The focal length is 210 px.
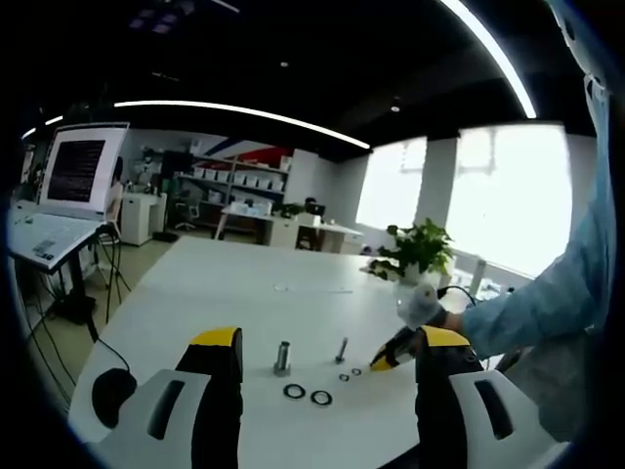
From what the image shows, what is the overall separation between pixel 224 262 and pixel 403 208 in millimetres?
3396

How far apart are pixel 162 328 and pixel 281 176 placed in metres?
5.750

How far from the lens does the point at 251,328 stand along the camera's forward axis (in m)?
0.409

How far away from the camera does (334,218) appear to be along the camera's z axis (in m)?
5.775

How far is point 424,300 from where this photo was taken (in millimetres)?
279

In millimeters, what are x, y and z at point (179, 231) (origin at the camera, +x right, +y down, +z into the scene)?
(-3347, -163, 3832)

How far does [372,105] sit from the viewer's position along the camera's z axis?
300.4 centimetres

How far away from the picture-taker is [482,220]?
2074mm

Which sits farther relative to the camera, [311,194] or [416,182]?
[311,194]

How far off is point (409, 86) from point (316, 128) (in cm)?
233.8

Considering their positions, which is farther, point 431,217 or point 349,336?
point 431,217

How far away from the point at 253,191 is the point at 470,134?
16.904ft

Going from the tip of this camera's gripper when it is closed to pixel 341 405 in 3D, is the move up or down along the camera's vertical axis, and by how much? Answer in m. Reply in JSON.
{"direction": "down", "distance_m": 0.215}

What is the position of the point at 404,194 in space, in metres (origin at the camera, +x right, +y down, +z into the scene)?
(1.453, -0.802, 3.581)

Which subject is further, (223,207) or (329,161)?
(329,161)

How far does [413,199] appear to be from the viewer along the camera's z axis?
3.367 m

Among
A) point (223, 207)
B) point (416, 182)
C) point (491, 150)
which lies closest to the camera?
point (491, 150)

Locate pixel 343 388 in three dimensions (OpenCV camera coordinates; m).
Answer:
(0.029, 0.261, 0.289)

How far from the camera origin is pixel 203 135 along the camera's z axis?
14.997ft

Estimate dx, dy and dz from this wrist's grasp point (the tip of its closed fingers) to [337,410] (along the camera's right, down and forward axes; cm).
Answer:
(2.0, 21.5, 11.1)

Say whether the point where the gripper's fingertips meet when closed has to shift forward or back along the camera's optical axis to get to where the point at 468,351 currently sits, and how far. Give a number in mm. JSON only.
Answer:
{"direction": "back", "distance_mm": 55}

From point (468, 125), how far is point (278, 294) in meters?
3.367

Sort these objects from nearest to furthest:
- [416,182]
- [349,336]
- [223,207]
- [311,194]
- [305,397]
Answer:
1. [305,397]
2. [349,336]
3. [416,182]
4. [223,207]
5. [311,194]

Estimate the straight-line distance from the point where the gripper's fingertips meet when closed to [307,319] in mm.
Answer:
421

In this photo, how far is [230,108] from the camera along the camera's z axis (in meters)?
3.553

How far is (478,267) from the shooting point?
39.83 inches

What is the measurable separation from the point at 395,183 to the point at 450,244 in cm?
181.4
